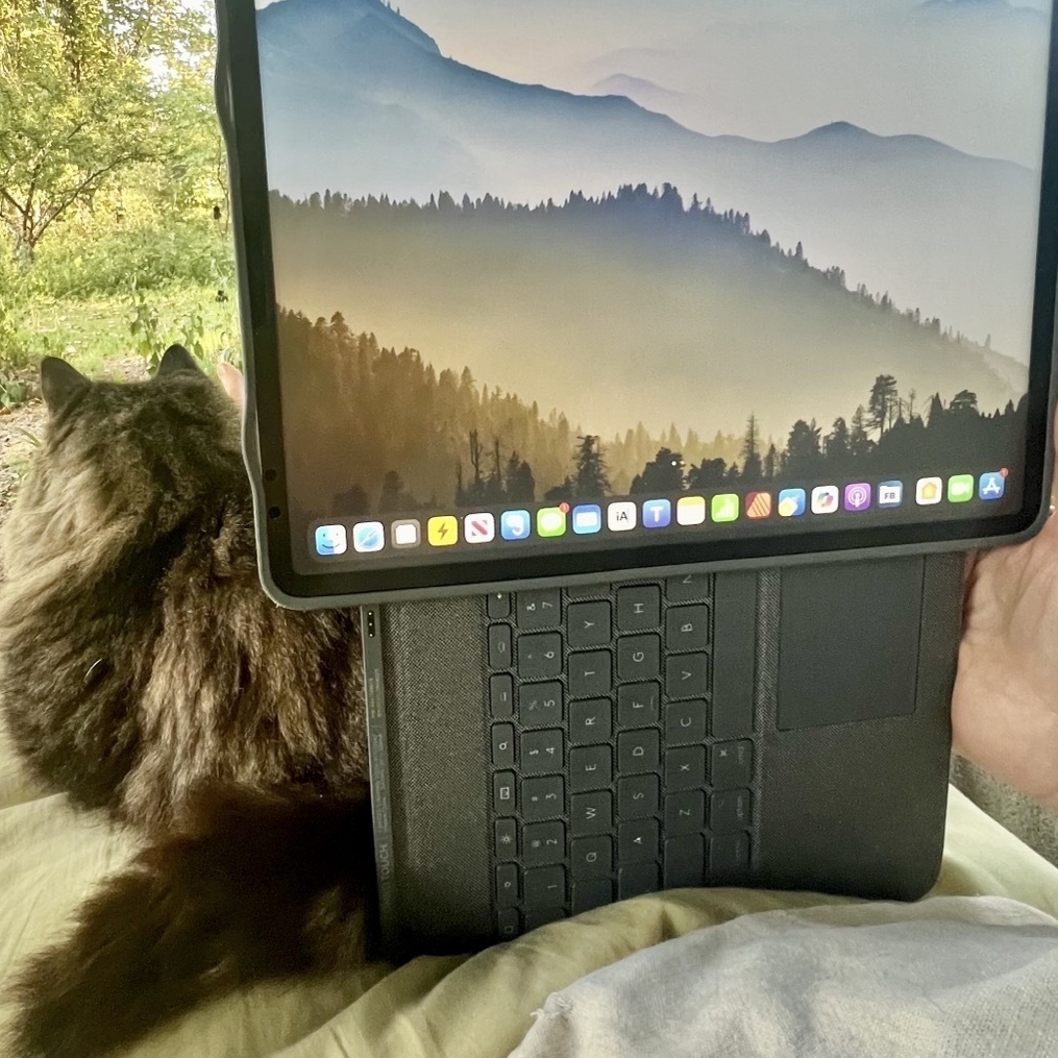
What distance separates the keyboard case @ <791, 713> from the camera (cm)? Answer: 46
